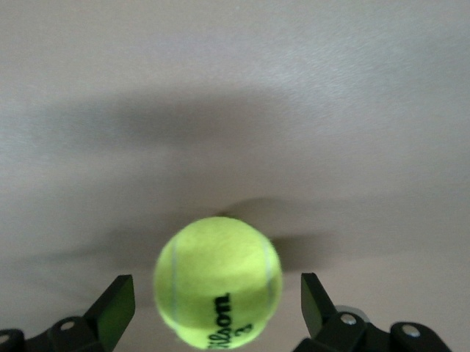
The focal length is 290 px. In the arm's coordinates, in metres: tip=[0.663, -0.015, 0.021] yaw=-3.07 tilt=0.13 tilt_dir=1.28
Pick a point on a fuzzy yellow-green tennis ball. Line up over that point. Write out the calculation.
Fuzzy yellow-green tennis ball: pixel (219, 279)
Where the gripper would land: (218, 280)
Gap right in the picture ≈ 0.004 m
Gap up in the picture ≈ 0.021 m
Picture right, in the arm's axes = (cos(yaw), sin(yaw)) = (cos(-3.07), sin(-3.07)) = (-0.997, -0.072)
Picture up, in the arm's axes = (-sin(yaw), cos(yaw)) = (0.072, -0.997)
Move = gap right × picture right + gap up × picture up = 0.004 × (-0.997, -0.072) + 0.021 × (0.072, -0.997) = (-0.002, -0.021) m
Goal = tip + move = (0.663, -0.015) + (-0.002, -0.021) = (0.661, -0.036) m
Length of the move = √((-0.002)² + (-0.021)²) = 0.021 m
Lined up already (within 0.02 m)? 0.021 ≥ 0.02, so no
